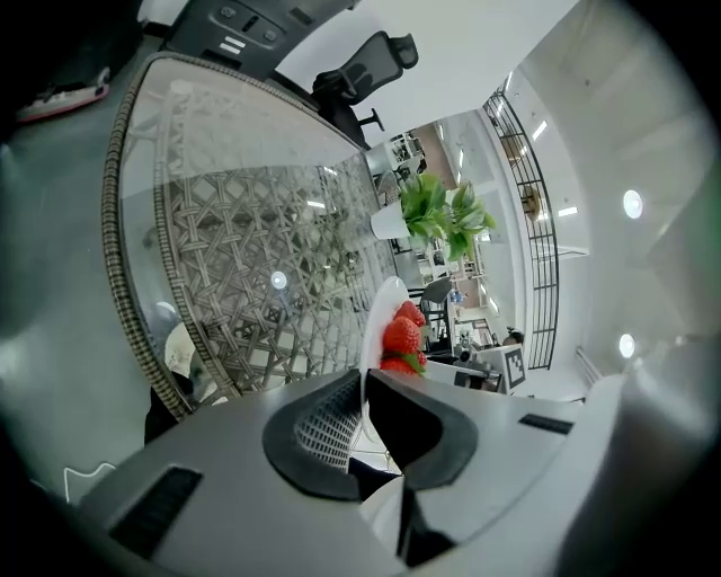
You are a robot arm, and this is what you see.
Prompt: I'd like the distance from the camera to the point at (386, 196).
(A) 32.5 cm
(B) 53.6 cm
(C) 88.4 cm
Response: (C)

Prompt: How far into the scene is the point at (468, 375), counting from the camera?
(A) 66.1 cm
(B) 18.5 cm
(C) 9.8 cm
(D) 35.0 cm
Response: (B)

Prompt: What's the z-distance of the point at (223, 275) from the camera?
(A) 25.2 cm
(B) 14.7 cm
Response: (B)

